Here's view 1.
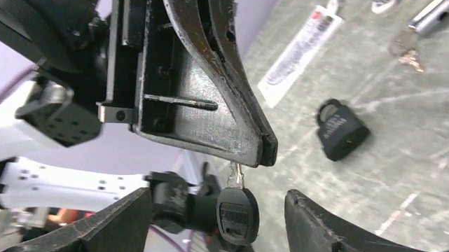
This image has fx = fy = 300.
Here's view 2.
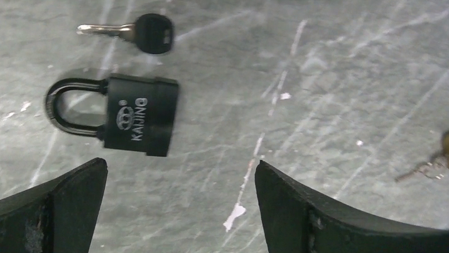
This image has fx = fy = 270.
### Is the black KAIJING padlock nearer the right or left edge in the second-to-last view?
right

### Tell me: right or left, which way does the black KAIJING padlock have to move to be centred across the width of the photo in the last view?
right

